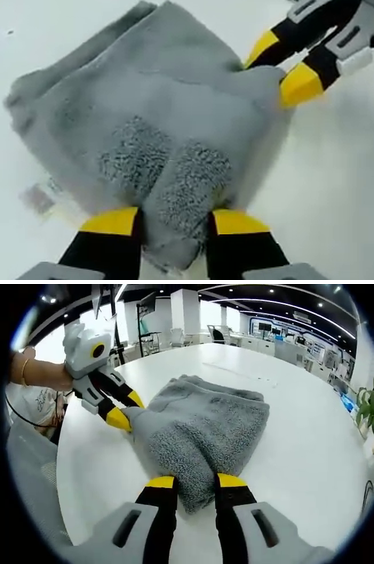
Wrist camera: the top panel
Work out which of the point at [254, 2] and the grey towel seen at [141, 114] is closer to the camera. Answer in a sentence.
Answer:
The nearer to the camera, of the point at [254, 2] and the grey towel seen at [141, 114], is the grey towel seen at [141, 114].
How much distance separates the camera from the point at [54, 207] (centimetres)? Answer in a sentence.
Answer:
The point at [54, 207] has a depth from the camera of 13.7 cm.
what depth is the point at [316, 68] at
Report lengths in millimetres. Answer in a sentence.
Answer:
The point at [316, 68] lies at roughly 157 mm from the camera.
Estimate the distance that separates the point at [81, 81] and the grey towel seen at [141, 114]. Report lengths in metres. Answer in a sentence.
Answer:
The distance of the point at [81, 81] from the grey towel seen at [141, 114] is about 0.052 m.
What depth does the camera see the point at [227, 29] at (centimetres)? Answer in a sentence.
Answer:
The point at [227, 29] lies at roughly 31.0 cm from the camera.
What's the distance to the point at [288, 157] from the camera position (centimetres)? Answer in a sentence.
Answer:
The distance from the camera to the point at [288, 157] is 17.8 cm.
